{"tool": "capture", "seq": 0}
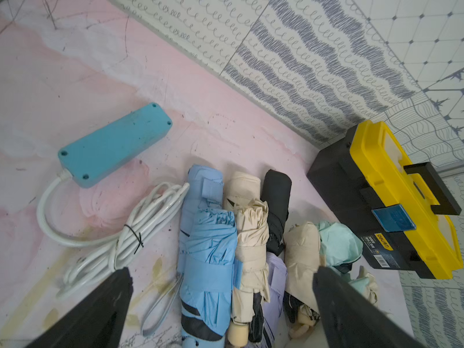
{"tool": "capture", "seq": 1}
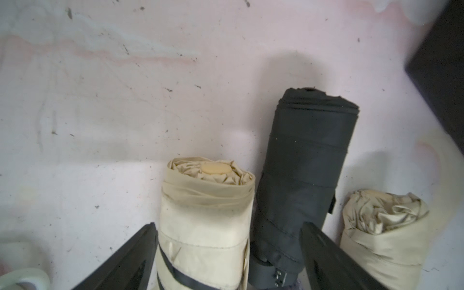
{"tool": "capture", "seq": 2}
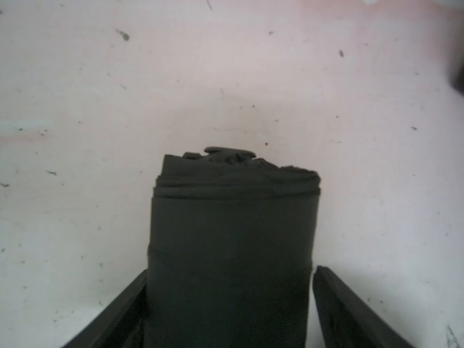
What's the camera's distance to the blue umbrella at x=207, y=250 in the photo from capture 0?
roughly 9.6 inches

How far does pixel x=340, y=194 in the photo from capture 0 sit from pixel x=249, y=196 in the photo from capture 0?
roughly 11.7 inches

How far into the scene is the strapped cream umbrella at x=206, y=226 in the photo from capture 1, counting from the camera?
roughly 3.8 inches

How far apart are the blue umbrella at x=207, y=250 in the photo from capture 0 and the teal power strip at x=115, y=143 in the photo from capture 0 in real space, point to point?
roughly 7.2 inches

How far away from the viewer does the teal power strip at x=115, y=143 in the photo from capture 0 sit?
roughly 10.3 inches

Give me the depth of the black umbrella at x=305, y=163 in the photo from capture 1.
roughly 4.4 inches

